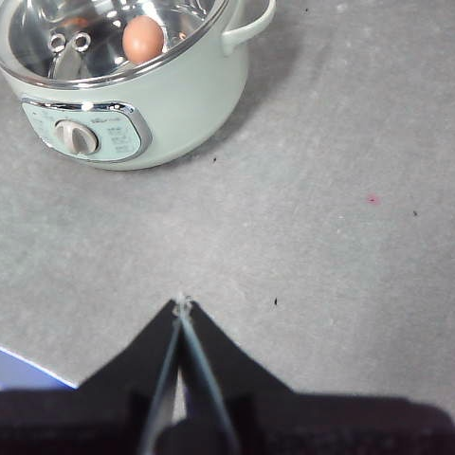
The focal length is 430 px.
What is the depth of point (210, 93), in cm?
38.9
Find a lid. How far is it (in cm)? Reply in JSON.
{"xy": [103, 43], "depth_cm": 47.9}
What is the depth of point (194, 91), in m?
0.375
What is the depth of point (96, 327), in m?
0.388
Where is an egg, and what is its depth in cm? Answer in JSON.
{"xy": [142, 39], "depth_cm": 42.7}
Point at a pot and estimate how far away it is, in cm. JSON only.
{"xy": [123, 105], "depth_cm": 35.4}
